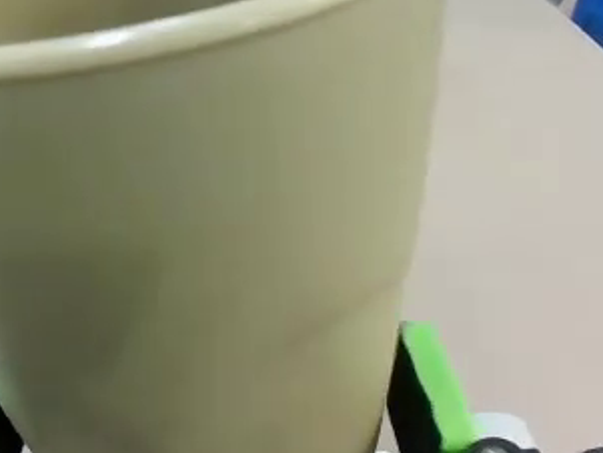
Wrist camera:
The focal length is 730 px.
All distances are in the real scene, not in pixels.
The direct distance between the spot at pixel x=331, y=335 and the spot at pixel x=367, y=315 works out to 6 mm.
The distance between the lens and the spot at pixel x=243, y=447 is 92 mm.
Weighing the spot at pixel x=367, y=315 against the spot at pixel x=231, y=159 for camera distance, the nearer is the spot at pixel x=231, y=159.
The spot at pixel x=53, y=377 and the spot at pixel x=243, y=447 sit about 26 mm from each other.
The camera is separated from the spot at pixel x=331, y=335 by 85 mm.
Of the spot at pixel x=53, y=377 and the spot at pixel x=495, y=289, the one nearer the lens is the spot at pixel x=53, y=377.
Taking depth into account, the spot at pixel x=495, y=289 and the spot at pixel x=231, y=159 are 207 mm apart.
